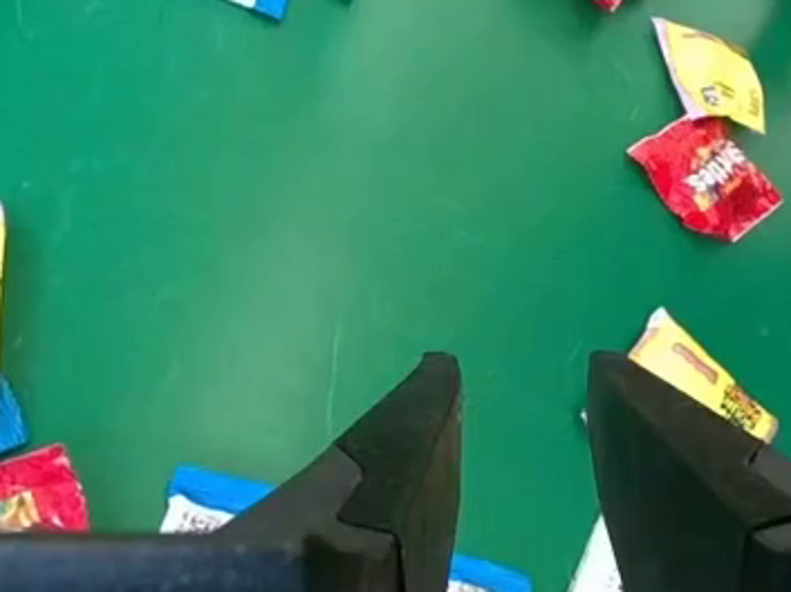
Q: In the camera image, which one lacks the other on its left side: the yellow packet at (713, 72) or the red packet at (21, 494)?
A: the red packet
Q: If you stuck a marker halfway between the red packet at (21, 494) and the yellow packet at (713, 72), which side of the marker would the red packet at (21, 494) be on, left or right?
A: left
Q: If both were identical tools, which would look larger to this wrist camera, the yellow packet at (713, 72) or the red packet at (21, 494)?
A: the red packet
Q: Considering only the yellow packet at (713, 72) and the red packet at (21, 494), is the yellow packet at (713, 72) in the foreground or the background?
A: the background
